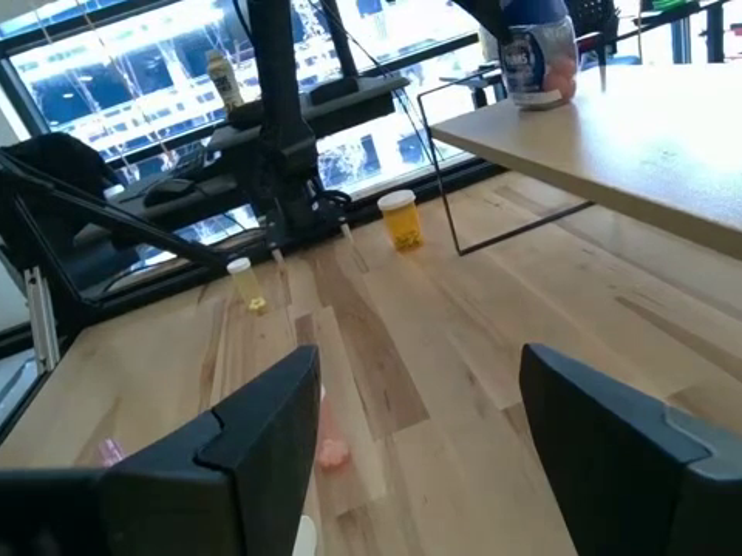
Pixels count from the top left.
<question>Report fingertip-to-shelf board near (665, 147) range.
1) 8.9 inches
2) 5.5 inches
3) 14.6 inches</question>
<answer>1</answer>
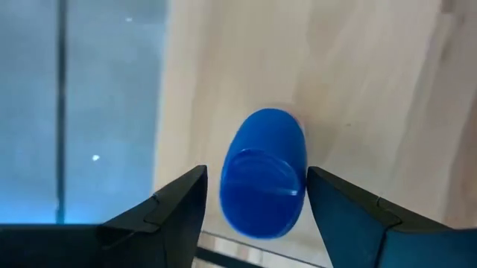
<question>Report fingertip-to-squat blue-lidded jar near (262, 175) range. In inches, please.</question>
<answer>0.7 inches</answer>
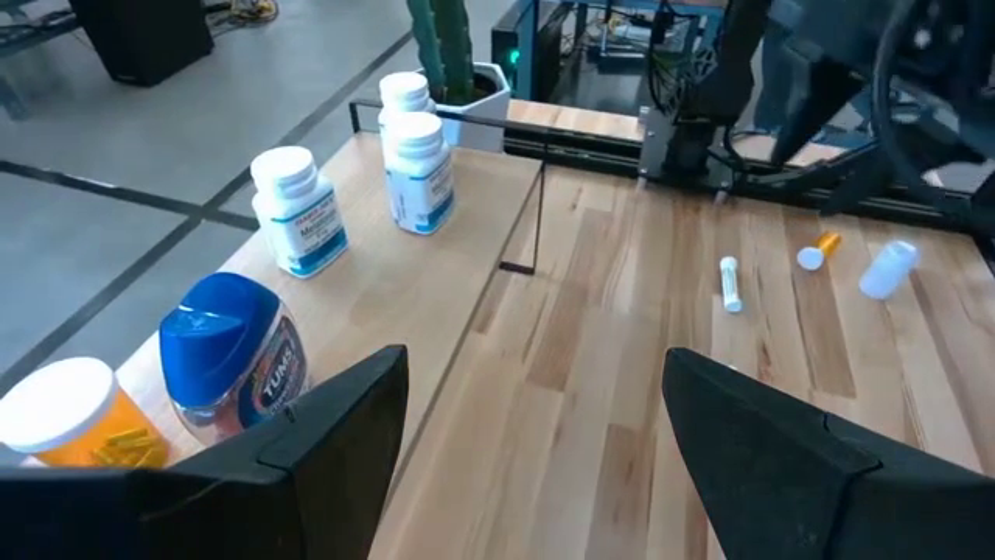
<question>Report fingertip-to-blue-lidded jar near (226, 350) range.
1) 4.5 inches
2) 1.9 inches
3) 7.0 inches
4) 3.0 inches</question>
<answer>3</answer>
